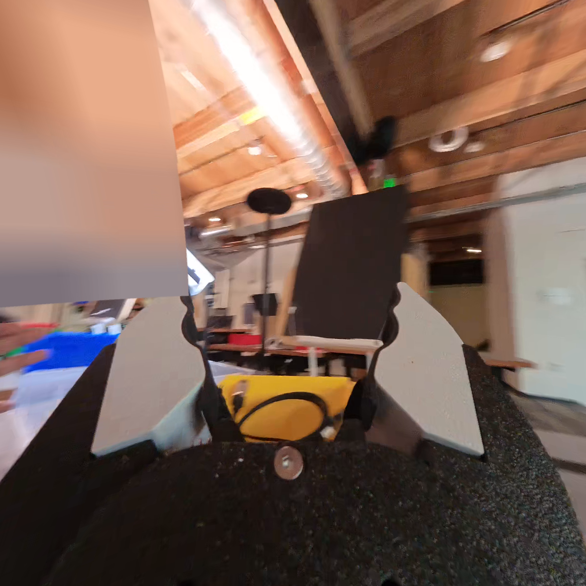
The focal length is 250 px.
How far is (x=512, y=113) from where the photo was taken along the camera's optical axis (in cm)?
284.5

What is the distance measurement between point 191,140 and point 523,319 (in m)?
5.16

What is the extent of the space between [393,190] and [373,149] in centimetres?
255.6

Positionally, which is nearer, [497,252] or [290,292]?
[290,292]

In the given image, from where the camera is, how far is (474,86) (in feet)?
8.43

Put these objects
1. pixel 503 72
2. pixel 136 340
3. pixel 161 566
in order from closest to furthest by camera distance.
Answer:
pixel 161 566
pixel 136 340
pixel 503 72

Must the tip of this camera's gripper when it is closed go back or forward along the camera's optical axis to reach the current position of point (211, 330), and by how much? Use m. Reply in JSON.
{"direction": "forward", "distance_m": 2.478}

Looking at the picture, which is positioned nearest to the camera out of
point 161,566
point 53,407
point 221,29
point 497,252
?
point 161,566

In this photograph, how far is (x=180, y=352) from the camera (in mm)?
79

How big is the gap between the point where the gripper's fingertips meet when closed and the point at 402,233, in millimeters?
547

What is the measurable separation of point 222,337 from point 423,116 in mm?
3446

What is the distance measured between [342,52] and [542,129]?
285.1cm

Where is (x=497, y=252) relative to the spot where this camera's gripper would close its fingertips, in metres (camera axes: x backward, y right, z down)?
(-4.242, 3.658, -0.708)

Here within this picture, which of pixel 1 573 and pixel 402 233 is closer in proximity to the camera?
pixel 1 573

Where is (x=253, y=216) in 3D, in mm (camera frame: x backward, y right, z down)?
(-4247, -683, -1321)

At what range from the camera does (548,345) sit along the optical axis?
343.3 centimetres

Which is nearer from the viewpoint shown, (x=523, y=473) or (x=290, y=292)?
(x=523, y=473)

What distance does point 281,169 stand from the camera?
3.57 m

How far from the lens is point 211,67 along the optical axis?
2.46 metres

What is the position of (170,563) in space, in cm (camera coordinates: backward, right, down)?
(-3.8, -1.9, 4.2)

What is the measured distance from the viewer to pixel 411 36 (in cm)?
215.8

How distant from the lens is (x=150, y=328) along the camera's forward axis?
0.09m

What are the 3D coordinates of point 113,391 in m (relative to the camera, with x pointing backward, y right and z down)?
(-0.067, -0.049, 0.027)

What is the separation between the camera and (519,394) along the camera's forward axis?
3.72 m

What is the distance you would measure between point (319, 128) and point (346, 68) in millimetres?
813

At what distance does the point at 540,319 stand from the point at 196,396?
497.7 centimetres

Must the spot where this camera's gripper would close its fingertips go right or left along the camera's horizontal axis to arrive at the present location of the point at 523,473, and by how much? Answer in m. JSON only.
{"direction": "right", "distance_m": 0.051}
